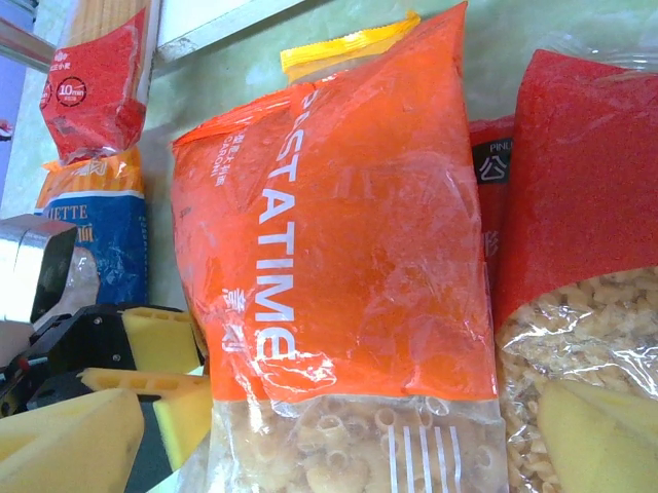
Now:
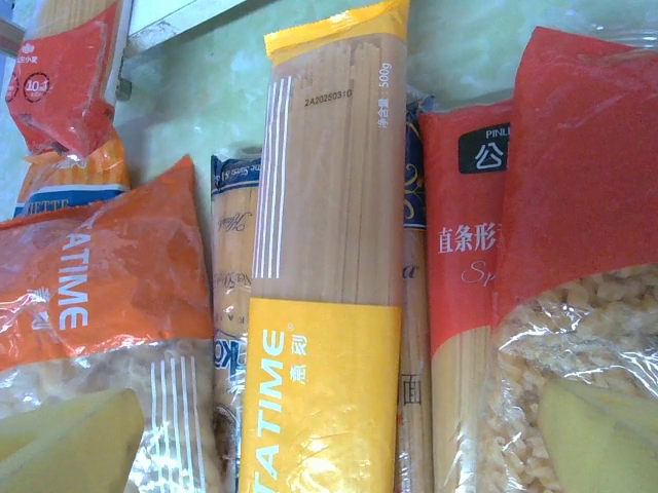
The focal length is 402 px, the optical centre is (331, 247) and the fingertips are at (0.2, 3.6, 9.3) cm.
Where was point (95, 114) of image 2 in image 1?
[129, 112]
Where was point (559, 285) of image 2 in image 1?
[559, 288]
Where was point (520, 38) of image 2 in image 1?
[522, 59]
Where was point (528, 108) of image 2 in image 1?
[529, 124]
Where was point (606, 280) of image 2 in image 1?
[602, 285]
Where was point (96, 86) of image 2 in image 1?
[129, 86]
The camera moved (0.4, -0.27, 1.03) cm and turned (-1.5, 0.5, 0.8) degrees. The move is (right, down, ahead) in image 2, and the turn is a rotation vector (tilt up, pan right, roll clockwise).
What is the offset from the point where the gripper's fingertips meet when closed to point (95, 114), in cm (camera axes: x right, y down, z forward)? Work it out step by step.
In image 1: (129, 112)
Lens distortion: too large to triangulate
Estimated depth ≈ 25.7 cm
Right of the camera ≈ -15.4 cm
Down from the camera ≈ -8.6 cm
Offset = (right, down, depth) − fingertips = (-15.4, -8.6, 25.7) − (0.2, 3.6, 9.3) = (-15.6, -12.2, 16.4) cm
Between the fingers? no
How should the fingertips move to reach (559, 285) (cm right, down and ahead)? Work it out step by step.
In image 1: (559, 288)
Lens distortion: small
With the camera's turn undone = (559, 288) rotated by (1.5, -0.5, -0.8) degrees = (554, 274)
Shift in y = 274 − 285 = -11 px
Pixels from centre = 274 − 247 = 27 px
Depth = (focal length × move down − pixels from centre × move ahead) / shift = (402 × (-0.27) − 27 × 1.03) / (-11) = (-108.54 − 27.81) / (-11) = -136.35 / (-11) = 12.4 cm
Right of the camera = (x − centre x) × depth / focal length = (559 − 331) × 12.4 / 402 = 7.0 cm
Down from the camera = (y − centre y) × depth / focal length = (285 − 247) × 12.4 / 402 = 1.2 cm
Offset = (right, down, depth) − fingertips = (7.0, 1.2, 12.4) − (0.2, 3.6, 9.3) = (6.8, -2.4, 3.1) cm
Between the fingers? no
